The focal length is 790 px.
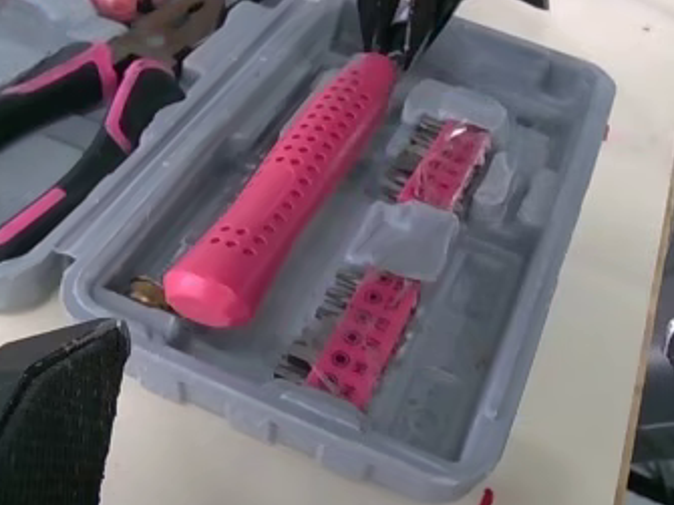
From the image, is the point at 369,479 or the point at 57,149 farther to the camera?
the point at 57,149

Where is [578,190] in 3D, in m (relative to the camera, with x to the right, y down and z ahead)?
(0.078, -0.020, 0.260)

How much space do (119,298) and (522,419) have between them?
0.114 meters

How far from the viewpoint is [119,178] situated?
23.8 cm

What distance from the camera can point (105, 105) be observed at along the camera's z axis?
27.6 centimetres

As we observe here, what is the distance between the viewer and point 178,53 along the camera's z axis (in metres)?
0.289

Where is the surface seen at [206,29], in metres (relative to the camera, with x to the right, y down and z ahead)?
(-0.049, -0.084, 0.300)

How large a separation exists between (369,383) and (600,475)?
0.069m

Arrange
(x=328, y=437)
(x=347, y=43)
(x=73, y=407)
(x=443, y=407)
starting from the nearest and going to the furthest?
(x=73, y=407) < (x=328, y=437) < (x=443, y=407) < (x=347, y=43)

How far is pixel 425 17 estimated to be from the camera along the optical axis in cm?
23.9

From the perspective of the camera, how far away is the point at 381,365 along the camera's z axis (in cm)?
20.7

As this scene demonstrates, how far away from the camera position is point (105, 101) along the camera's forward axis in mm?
276

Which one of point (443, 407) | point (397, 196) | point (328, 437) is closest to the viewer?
point (328, 437)

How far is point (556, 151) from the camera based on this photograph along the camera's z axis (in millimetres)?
287

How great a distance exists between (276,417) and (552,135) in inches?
6.43

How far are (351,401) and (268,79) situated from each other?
128 millimetres

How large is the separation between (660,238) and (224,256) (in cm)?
17.1

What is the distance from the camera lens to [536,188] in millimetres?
266

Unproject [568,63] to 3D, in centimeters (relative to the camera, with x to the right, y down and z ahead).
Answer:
(8.9, -7.3, 31.1)

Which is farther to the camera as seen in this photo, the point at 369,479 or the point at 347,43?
the point at 347,43

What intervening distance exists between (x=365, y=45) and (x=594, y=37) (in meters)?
0.167

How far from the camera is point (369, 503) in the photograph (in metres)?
0.195

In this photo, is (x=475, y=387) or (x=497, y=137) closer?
(x=475, y=387)
